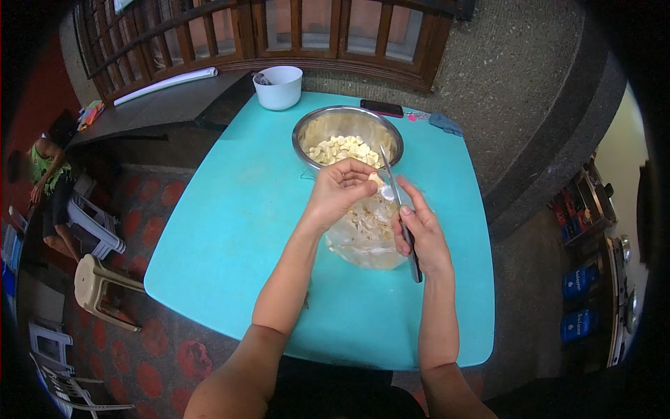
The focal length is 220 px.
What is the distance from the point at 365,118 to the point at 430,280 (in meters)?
0.39

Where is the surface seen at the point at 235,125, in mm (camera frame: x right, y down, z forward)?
(-329, -320, 665)

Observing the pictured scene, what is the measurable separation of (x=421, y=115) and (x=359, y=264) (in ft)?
2.20

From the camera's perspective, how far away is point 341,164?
0.30m

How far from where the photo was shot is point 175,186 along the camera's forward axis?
4.681ft

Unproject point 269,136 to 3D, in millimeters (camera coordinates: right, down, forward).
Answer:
(-189, -253, 640)

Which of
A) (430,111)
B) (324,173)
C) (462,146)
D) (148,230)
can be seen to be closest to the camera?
(324,173)

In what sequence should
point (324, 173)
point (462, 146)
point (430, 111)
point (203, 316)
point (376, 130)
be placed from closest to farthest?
point (324, 173)
point (203, 316)
point (376, 130)
point (462, 146)
point (430, 111)

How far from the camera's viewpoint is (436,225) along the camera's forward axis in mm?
268

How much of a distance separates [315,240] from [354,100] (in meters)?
0.67

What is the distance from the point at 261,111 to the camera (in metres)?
0.71

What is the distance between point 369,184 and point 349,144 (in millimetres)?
363

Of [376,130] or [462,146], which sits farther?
[462,146]

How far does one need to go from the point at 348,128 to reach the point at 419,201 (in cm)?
28.9

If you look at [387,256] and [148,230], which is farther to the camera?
[148,230]

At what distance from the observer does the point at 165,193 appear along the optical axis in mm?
1357

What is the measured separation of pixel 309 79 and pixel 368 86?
0.799ft

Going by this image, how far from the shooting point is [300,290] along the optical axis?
314 millimetres

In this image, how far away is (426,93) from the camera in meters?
0.69

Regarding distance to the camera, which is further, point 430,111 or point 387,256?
point 430,111

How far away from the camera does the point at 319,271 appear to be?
44.2cm

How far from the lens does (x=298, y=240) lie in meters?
0.29

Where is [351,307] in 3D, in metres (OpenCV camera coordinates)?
(0.048, 0.185, 0.403)
